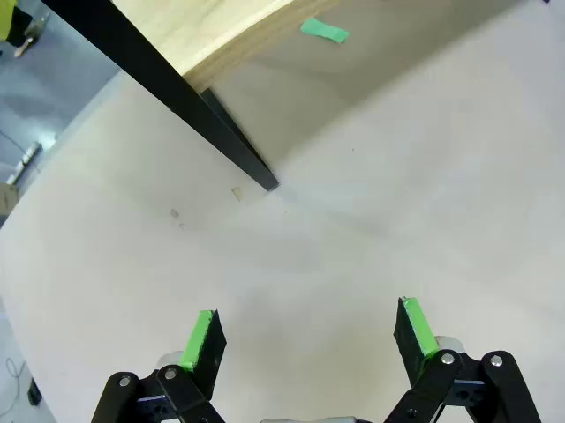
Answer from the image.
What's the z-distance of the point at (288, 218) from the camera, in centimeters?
about 24.9 centimeters
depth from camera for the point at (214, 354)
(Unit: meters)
about 0.120 meters
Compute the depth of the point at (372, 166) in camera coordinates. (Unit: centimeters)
about 24.2 centimeters
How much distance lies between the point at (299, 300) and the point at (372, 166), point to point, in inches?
about 4.7 inches
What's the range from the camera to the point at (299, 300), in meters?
about 0.239 meters
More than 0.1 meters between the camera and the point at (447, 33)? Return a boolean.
true
